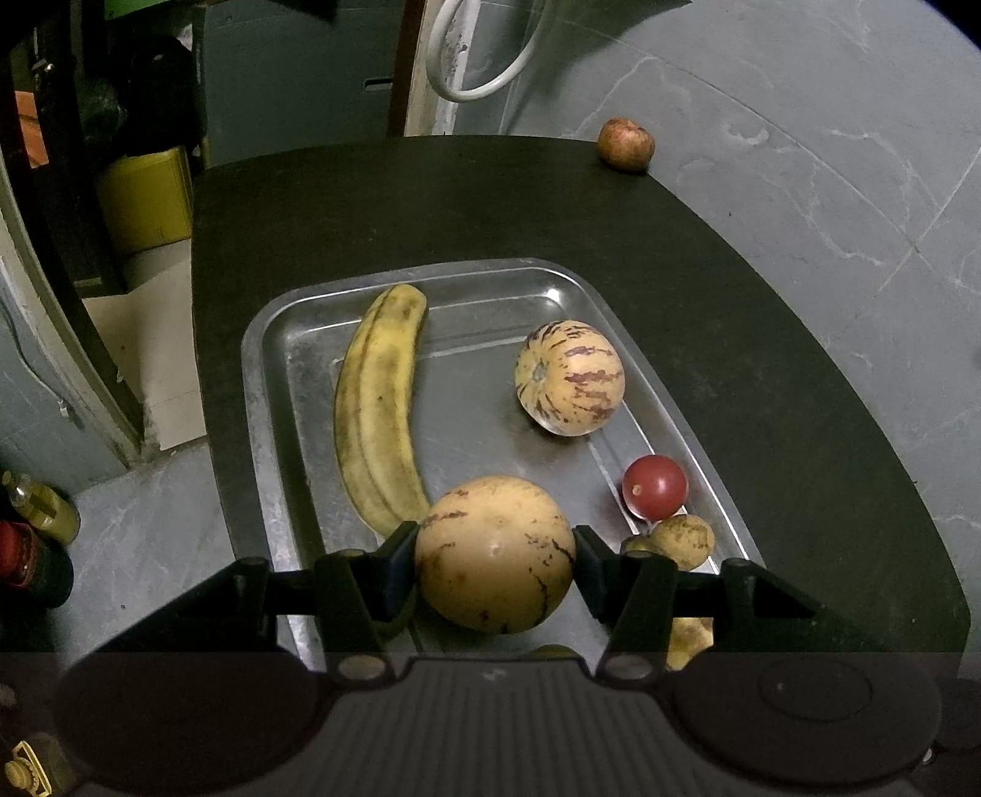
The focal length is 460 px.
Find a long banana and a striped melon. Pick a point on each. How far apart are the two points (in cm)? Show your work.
Long banana: pixel (381, 411), depth ~ 17.3 cm
Striped melon: pixel (568, 377), depth ~ 18.8 cm
Difference across the image ~ 7.6 cm
Depth difference = 18.8 - 17.3 = 1.5 cm
Straight-line distance = sqrt(difference across the image**2 + depth difference**2) = sqrt(7.6**2 + 1.5**2) = 7.7 cm
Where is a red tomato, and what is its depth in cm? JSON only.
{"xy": [655, 485], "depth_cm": 19.0}
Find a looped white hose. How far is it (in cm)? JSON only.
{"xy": [468, 95], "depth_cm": 50.2}
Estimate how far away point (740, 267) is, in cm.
38.5
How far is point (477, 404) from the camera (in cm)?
22.5
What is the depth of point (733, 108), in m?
0.335
